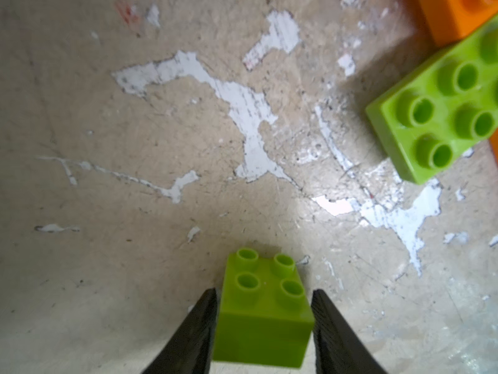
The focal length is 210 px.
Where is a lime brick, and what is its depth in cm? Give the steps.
Pixel: (265, 321)
Opposite edges: (220, 302), (313, 316)
Size in pixels = √((313 − 220)² + (316 − 302)²) = 94 px
Real size ≈ 3.1 cm
Distance from the camera = focal length × real size ÷ size in pixels = 210 × 3.1 ÷ 94 = 6.9 cm
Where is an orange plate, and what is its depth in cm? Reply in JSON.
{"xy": [454, 17], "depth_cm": 6.5}
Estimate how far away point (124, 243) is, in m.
0.089
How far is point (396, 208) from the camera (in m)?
0.099
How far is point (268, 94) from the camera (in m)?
0.081
